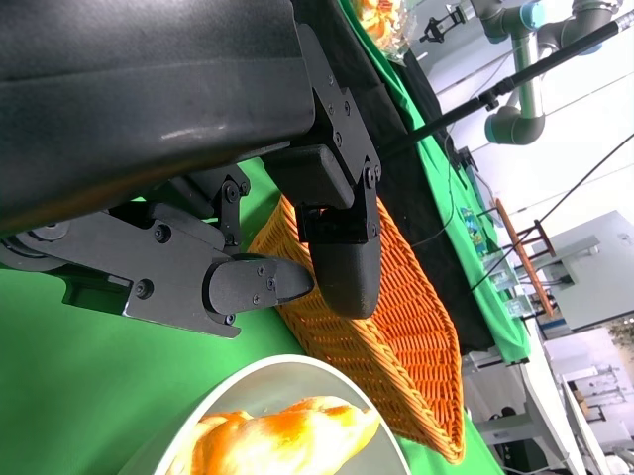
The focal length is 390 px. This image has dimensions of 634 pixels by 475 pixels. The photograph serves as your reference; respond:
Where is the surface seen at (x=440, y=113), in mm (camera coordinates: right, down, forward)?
(370, -396, 1226)

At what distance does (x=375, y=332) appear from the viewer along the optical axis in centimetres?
29.2

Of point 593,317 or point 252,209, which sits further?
point 593,317

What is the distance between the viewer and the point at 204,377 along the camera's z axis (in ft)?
0.834

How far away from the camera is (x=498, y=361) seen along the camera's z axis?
39.90 inches

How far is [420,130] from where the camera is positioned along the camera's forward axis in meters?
0.794

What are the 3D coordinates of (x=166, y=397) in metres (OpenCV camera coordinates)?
(-0.093, 0.094, 0.227)

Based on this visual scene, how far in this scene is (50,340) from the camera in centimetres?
18.9

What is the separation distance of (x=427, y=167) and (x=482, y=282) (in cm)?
32.1

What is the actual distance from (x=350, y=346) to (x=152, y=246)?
0.239 m

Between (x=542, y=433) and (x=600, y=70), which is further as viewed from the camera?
(x=600, y=70)

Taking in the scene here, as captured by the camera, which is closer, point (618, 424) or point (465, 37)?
point (465, 37)

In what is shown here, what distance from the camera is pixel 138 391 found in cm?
21.5

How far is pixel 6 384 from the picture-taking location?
0.169 metres

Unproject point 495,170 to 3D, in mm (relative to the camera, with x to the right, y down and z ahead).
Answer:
(796, -311, 1787)

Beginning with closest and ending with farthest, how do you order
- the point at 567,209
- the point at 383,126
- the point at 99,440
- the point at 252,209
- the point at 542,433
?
the point at 99,440
the point at 252,209
the point at 383,126
the point at 542,433
the point at 567,209

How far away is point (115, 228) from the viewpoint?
0.091m

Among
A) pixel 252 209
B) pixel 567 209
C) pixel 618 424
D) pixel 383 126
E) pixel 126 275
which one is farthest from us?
pixel 618 424

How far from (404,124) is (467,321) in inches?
20.29

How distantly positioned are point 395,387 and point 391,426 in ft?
0.235

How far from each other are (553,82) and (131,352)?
6.180ft

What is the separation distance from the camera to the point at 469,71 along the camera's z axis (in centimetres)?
160.3

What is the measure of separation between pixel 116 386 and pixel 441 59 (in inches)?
59.84
